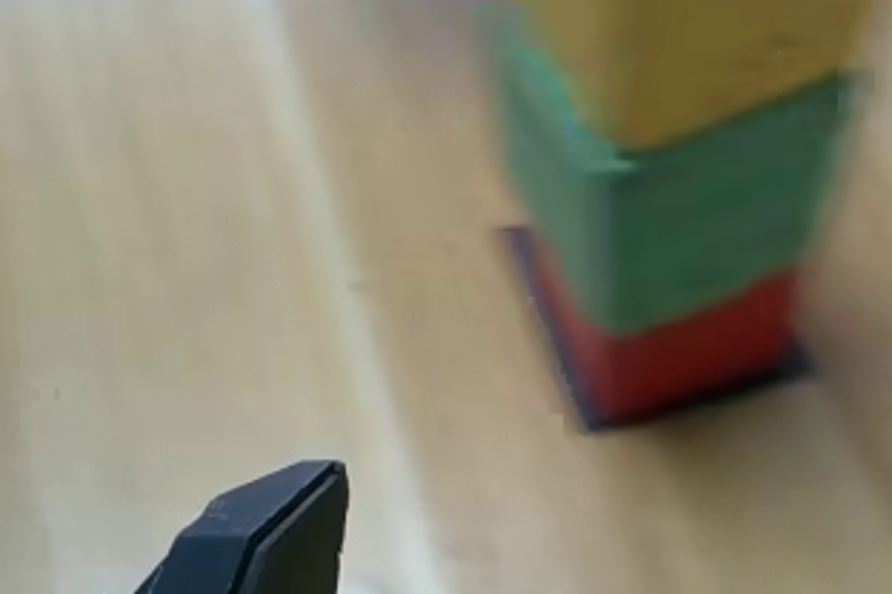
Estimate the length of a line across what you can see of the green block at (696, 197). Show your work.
True size ≈ 5.4 cm
Endpoints: (508, 159), (816, 222)
Apparent size = √((816 - 508)² + (222 - 159)²) = 314 px
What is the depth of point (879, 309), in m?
0.22
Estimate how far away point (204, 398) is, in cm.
21.6
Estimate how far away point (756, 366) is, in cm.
21.5
